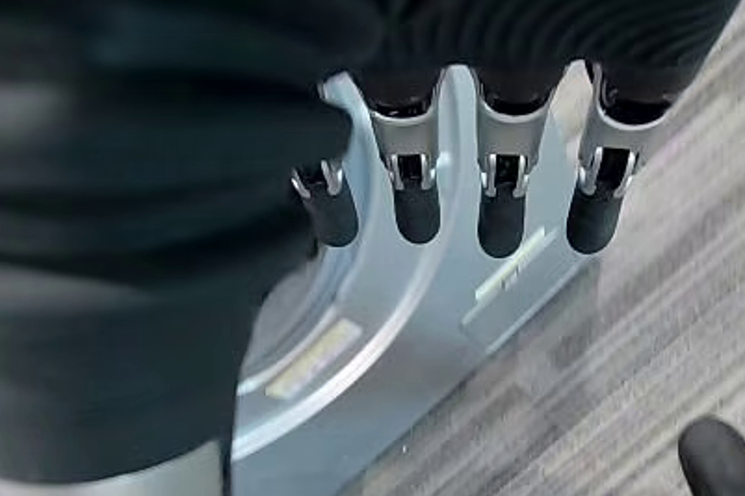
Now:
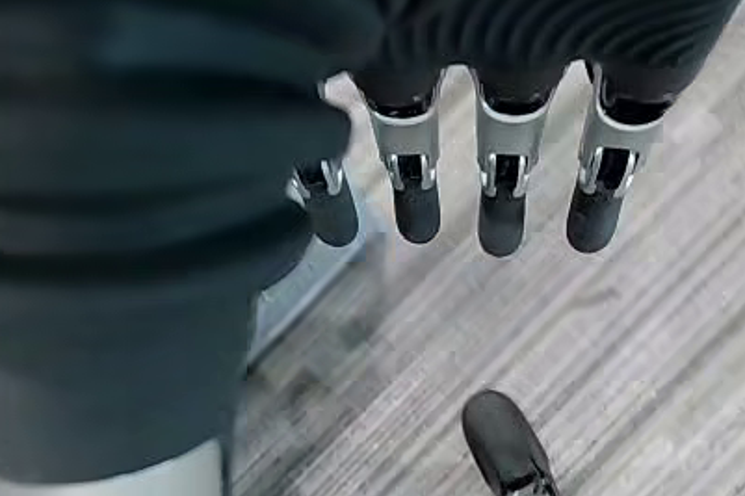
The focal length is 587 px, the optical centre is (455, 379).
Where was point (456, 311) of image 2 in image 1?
[675, 334]
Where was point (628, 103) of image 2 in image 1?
on the gripper
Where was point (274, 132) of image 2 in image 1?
on the gripper
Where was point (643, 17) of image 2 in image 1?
on the gripper
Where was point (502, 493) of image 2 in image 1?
out of view
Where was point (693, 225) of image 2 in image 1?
out of view
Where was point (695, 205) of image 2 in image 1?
out of view
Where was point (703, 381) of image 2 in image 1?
out of view
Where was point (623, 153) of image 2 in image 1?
on the gripper
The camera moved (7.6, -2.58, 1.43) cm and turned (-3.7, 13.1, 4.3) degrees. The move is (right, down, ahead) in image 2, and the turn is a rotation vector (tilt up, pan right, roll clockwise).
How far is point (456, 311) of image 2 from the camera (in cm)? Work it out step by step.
Match in image 1: (675, 334)
Lens distortion: small
With the camera's turn undone = (675, 334) rotated by (3.7, -13.1, -4.3) degrees = (528, 288)
Shift in x = 528 - 456 = 72 px
Pixels from centre = 528 - 455 = 73 px
Depth = (focal length × move right - pixels from centre × move ahead) / shift = (587 × 7.6 - 73 × 1.43) / 72 = (4461.2 - 104.39) / 72 = 4356.81 / 72 = 60.5 cm
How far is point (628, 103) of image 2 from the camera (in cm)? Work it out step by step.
Match in image 1: it moves with the camera, so can't triangulate
Estimated depth ≈ 11.5 cm
